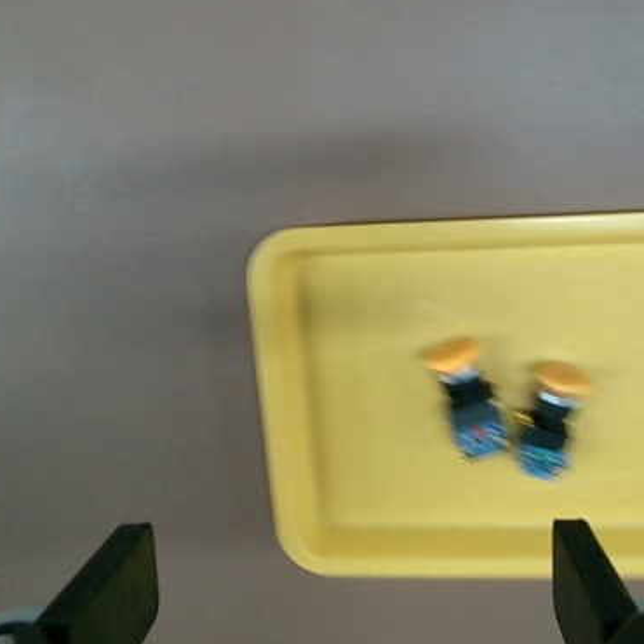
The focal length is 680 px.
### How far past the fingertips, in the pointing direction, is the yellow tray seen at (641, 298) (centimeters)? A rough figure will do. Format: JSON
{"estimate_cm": 30}

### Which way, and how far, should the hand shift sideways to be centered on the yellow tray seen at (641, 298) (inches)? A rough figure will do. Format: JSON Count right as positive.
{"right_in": 7}

